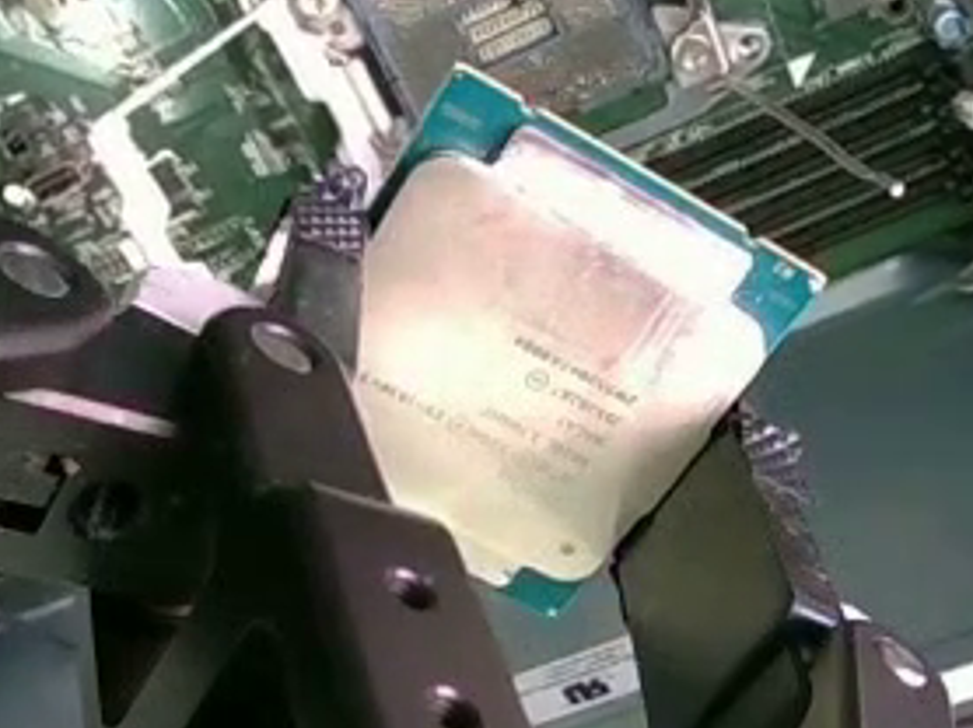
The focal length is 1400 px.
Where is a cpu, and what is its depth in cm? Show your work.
Position in the image: (547, 358)
Edge pixels: (364, 248), (695, 451)
Size in the image = √((695 - 364)² + (451 - 248)²) = 388 px
Real size ≈ 4.0 cm
Distance = focal length · real size / size in the image = 1400 · 4.0 / 388 = 14.4 cm
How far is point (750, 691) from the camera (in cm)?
12.7
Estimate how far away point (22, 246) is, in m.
0.11
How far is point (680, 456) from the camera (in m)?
0.14
